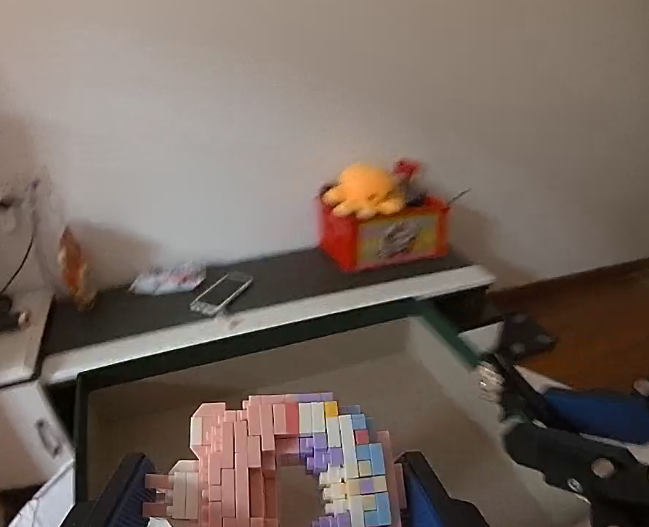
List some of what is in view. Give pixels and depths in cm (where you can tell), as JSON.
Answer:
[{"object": "pastel block model", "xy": [288, 497]}, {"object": "open box", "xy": [434, 345], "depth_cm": 35.7}]

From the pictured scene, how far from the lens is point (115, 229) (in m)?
1.109

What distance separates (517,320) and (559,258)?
45.5 centimetres

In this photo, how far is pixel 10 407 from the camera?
30.43 inches

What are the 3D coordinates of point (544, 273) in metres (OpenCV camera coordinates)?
(1.015, 0.008, 1.894)

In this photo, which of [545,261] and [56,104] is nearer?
[56,104]

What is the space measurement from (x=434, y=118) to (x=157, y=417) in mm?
1303

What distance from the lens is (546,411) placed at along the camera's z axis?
15.7cm

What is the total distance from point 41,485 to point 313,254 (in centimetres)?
100.9

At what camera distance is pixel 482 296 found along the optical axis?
121.2 centimetres

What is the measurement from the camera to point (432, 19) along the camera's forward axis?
1224 mm

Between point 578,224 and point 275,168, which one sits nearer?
point 275,168

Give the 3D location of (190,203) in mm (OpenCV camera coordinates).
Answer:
(-355, -169, 1170)

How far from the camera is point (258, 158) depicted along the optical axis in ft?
3.934

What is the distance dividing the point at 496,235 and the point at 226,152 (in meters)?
1.069

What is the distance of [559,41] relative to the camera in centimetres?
142.5

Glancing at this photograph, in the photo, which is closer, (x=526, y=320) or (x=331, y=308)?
(x=331, y=308)

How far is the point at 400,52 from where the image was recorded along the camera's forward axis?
1233mm
